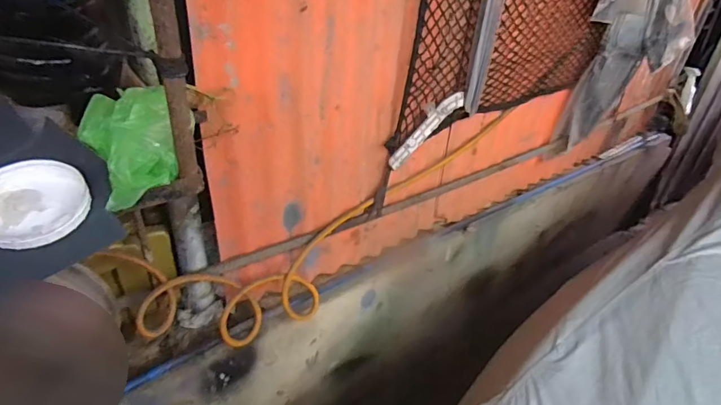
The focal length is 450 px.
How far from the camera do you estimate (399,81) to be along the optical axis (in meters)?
1.068

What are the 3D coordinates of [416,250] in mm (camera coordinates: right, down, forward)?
(170, 144, 1353)

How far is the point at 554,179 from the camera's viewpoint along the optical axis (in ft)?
5.807

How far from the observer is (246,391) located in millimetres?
1164

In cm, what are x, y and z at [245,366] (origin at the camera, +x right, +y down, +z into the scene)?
(-28.4, 40.3, 109.9)

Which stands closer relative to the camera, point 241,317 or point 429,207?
point 241,317

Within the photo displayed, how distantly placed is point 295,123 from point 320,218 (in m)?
0.266

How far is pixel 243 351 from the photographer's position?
42.08 inches

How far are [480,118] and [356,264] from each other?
1.808 feet

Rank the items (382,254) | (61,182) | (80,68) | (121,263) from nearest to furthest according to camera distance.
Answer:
(61,182), (80,68), (121,263), (382,254)

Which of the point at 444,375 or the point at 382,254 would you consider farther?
the point at 444,375

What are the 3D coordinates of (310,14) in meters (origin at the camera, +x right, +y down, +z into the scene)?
(-0.098, -0.365, 0.870)

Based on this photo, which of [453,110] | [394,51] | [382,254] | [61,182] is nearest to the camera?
[61,182]

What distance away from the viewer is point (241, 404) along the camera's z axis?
3.862ft

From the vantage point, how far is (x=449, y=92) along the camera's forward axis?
1.167 m

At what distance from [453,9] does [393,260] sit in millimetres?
672

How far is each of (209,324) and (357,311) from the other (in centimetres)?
43.3

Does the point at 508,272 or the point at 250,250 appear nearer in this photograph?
the point at 250,250

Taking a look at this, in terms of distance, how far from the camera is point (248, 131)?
909mm

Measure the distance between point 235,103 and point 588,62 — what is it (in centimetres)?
118.9

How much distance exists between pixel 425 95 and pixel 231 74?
1.596ft

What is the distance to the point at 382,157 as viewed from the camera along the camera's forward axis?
1.137 metres

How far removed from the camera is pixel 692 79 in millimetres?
2198
